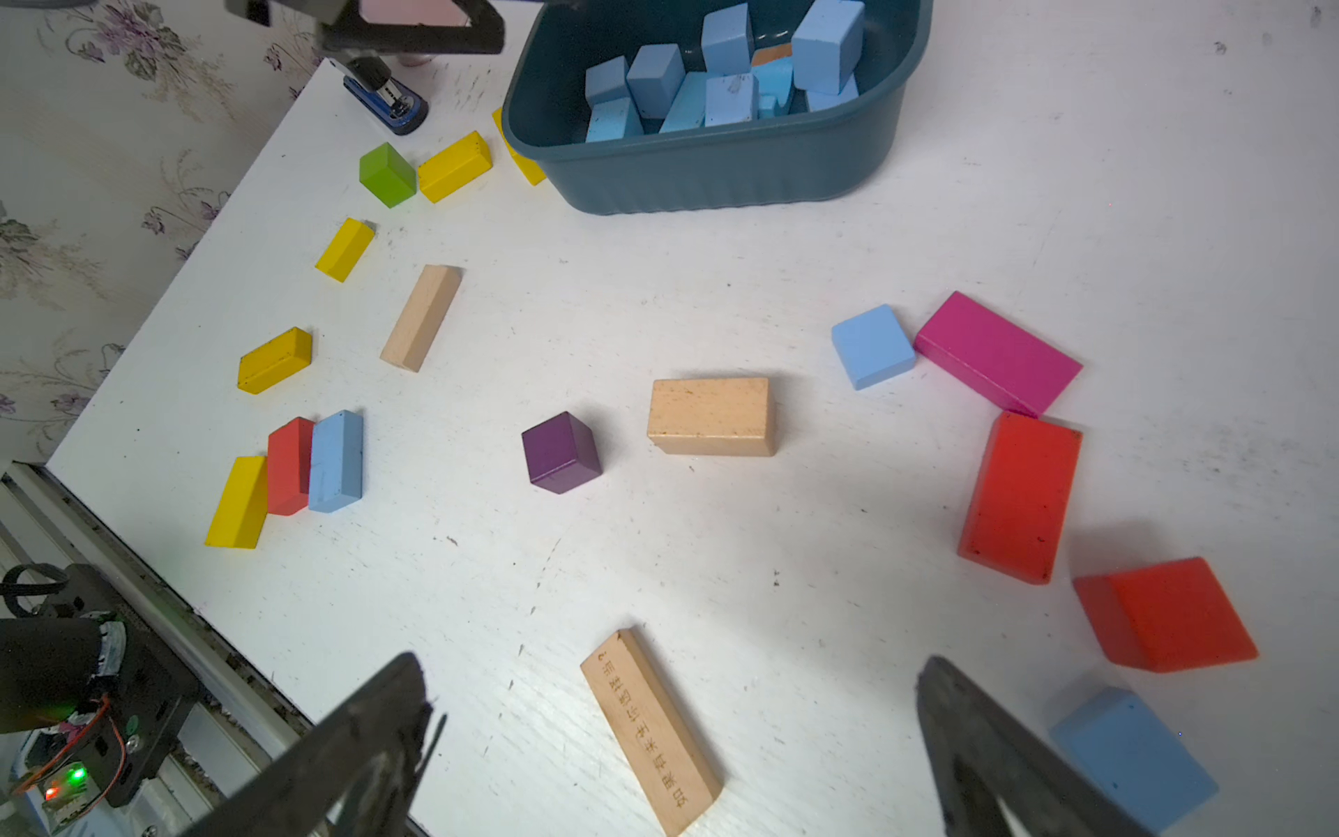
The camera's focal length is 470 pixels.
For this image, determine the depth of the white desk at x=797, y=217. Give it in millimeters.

285 mm

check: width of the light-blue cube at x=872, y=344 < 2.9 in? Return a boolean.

True

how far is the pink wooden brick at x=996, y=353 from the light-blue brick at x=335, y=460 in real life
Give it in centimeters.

38.8 cm

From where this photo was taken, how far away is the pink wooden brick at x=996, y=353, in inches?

8.3 in

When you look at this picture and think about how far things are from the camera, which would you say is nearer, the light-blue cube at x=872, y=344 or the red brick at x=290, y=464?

The light-blue cube

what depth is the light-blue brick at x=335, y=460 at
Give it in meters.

0.314 m

